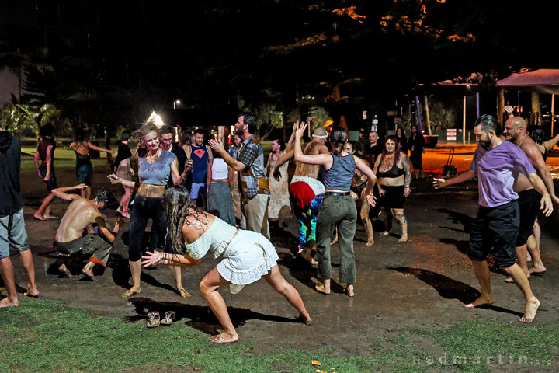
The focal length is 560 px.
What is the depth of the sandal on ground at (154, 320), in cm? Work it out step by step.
Edge pixels: (153, 310), (153, 327)
Physical size ~ 16.3 cm
Apparent size = 327 - 310 = 17 px
Distance from the camera = focal length * physical size / apparent size = 560 * 16.3 / 17 = 536.9 cm
